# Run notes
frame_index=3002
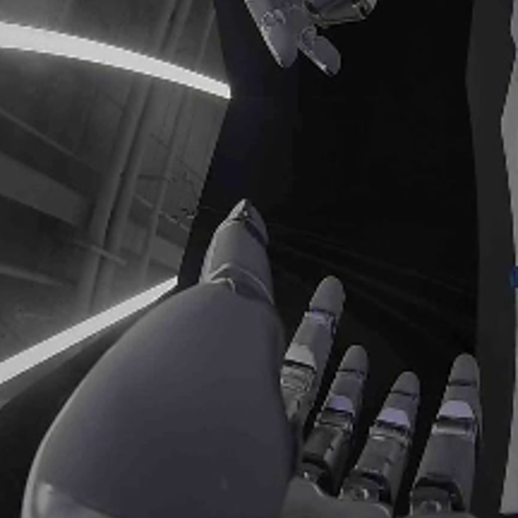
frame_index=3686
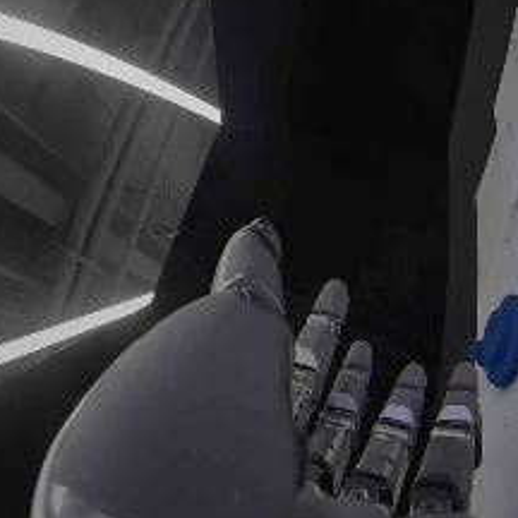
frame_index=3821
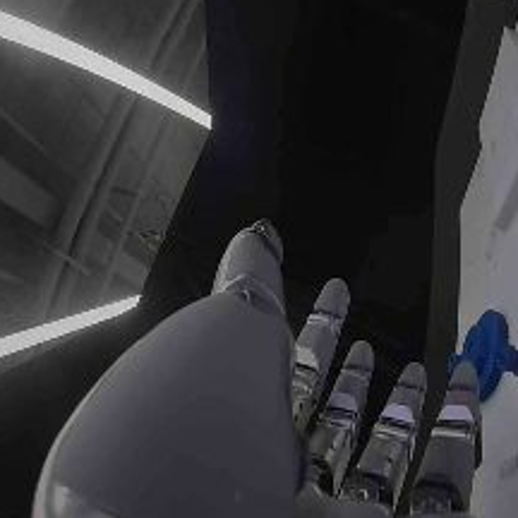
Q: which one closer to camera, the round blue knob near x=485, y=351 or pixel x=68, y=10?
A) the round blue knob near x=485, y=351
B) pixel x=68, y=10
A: A
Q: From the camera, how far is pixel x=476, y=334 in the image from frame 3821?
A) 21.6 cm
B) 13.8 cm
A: A
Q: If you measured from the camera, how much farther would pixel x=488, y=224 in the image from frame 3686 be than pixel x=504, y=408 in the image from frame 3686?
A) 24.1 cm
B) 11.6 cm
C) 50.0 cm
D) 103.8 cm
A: B
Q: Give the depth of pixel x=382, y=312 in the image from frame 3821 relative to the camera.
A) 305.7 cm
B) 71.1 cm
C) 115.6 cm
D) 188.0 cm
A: C
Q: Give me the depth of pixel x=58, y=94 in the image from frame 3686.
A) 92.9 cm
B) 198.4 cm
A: B
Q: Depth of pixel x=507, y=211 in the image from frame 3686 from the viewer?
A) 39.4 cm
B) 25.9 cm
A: B
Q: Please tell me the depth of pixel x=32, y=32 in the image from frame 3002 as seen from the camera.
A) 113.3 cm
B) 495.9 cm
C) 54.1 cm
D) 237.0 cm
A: A
